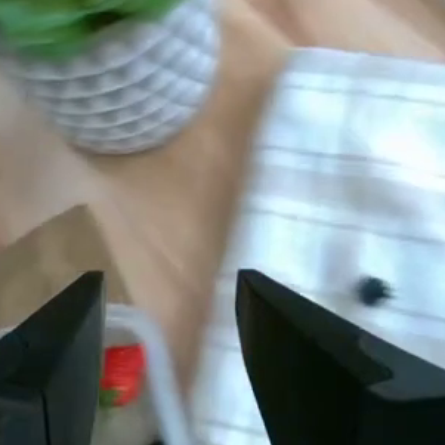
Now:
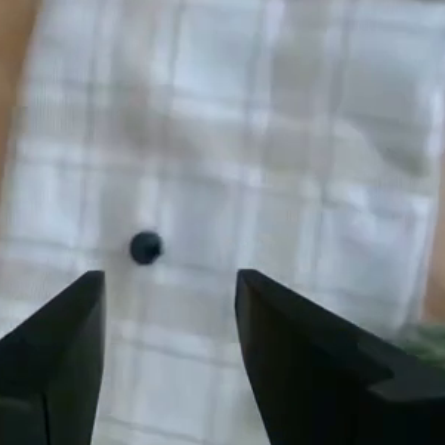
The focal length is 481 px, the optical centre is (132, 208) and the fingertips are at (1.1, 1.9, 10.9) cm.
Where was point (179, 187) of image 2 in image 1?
[398, 243]
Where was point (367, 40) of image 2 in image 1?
out of view
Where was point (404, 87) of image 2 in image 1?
out of view
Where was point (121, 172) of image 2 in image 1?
[344, 227]
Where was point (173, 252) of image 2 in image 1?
[395, 299]
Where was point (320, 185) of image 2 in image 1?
out of view
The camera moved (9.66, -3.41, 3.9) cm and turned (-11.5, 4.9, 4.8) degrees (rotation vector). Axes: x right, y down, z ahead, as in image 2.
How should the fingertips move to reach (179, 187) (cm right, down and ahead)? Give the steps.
Match in image 1: (398, 243)
Lens distortion: small
Without the rotation = (398, 243) rotated by (11.5, -4.9, -4.8) degrees = (347, 127)
Shift in x = 347 - 179 = 168 px
Pixels from centre = 347 - 132 = 215 px
Depth = (focal length * move right - pixels from centre * move ahead) / shift = (481 * 9.66 - 215 * 3.9) / 168 = (4646.46 - 838.5) / 168 = 3807.96 / 168 = 22.7 cm
Right of the camera = (x - centre x) * depth / focal length = (179 - 132) * 22.7 / 481 = 2.2 cm
Down from the camera = (y - centre y) * depth / focal length = (187 - 208) * 22.7 / 481 = -1.0 cm
From the fingertips = (right, down, depth) - fingertips = (2.2, -1.0, 22.7) - (1.1, 1.9, 10.9) = (1.1, -2.9, 11.8) cm
Between the fingers? no
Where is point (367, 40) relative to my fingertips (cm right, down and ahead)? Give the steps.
Match in image 1: out of view, so can't triangulate
Depth by eye ≈ 20.5 cm
Right of the camera = (x - centre x) * depth / focal length = (367 - 132) * 20.5 / 481 = 10.0 cm
Down from the camera = (y - centre y) * depth / focal length = (40 - 208) * 20.5 / 481 = -7.2 cm
From the fingertips = (right, down, depth) - fingertips = (10.0, -7.2, 20.5) - (1.1, 1.9, 10.9) = (8.9, -9.1, 9.6) cm
Between the fingers? no
